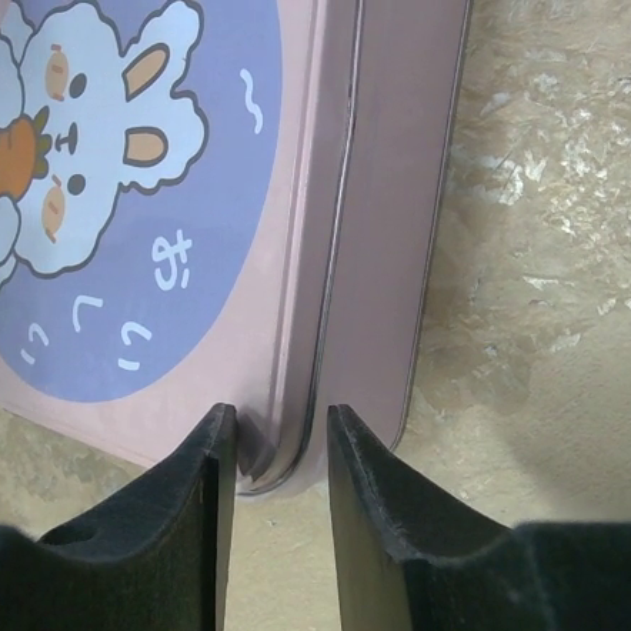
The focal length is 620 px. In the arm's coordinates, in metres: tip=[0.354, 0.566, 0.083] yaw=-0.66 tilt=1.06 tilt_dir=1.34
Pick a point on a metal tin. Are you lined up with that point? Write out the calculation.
Metal tin: at (200, 143)
Where the gripper would land if lowered vertically: (283, 416)
Error right in the picture ≈ -0.023 m
Error up in the picture ≈ 0.070 m
Picture right, in the arm's axes = (cos(yaw), sin(yaw)) = (cos(-0.66), sin(-0.66)) = (0.790, -0.613)
Picture up, in the arm's axes = (-sin(yaw), cos(yaw)) = (0.613, 0.790)
Move = error right × picture right + error up × picture up = -0.023 × (0.790, -0.613) + 0.070 × (0.613, 0.790) = (0.025, 0.069) m
Goal = tip + move = (0.354, 0.566) + (0.025, 0.069) = (0.379, 0.635) m
Length of the move = √(0.025² + 0.069²) = 0.073 m
Lined up (within 0.02 m)? 0.073 ≥ 0.02, so no
